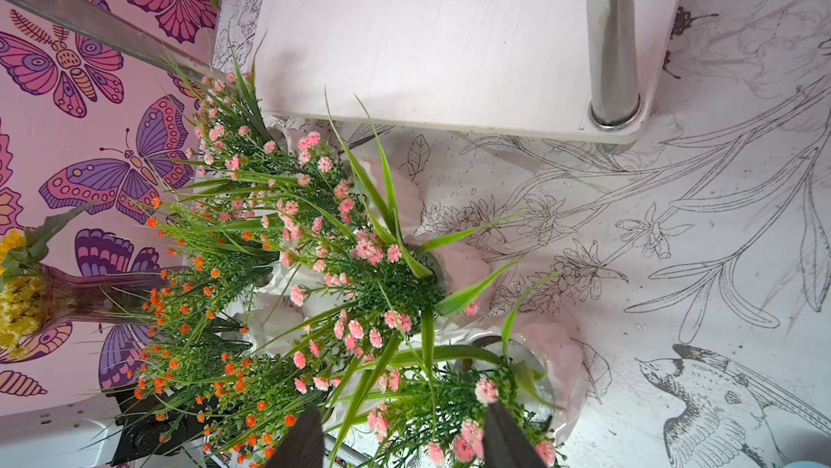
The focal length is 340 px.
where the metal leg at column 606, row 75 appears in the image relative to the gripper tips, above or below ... Above.
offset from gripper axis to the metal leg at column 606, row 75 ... 10.8 cm to the right; 7.7 cm up.
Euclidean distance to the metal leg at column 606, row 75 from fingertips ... 18.9 cm.
